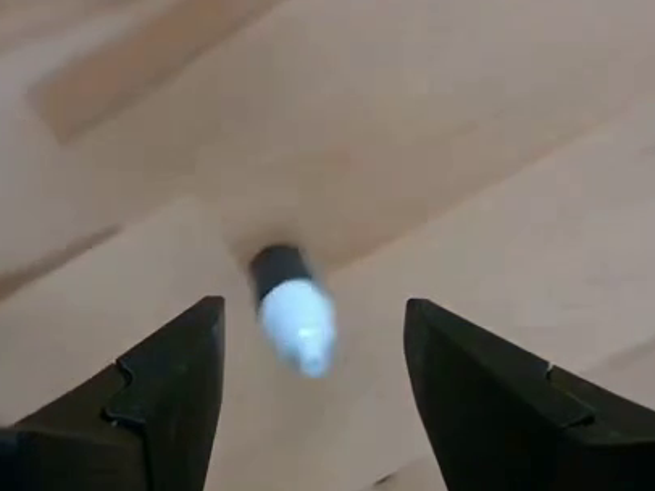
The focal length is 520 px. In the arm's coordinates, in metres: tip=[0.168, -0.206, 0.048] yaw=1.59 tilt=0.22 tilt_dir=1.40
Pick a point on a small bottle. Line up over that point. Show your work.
Small bottle: at (292, 309)
Going straight down, the gripper lands at: (295, 272)
Offset right in the image ≈ -0.003 m
Offset up in the image ≈ -0.005 m
Image right, in the arm's axes = (cos(yaw), sin(yaw)) = (cos(1.59), sin(1.59)) = (-0.019, 1.000)
Image up, in the arm's axes = (-sin(yaw), cos(yaw)) = (-1.000, -0.019)
Move = offset right × image right + offset up × image up = -0.003 × (-0.019, 1.000) + (-0.005) × (-1.000, -0.019) = (0.005, -0.003) m
New position = tip + move = (0.168, -0.206) + (0.005, -0.003) = (0.173, -0.209) m
Distance to move = √(0.005² + (-0.003)²) = 0.006 m
Lined up to begin with (within 0.02 m)? 0.006 < 0.02, so yes
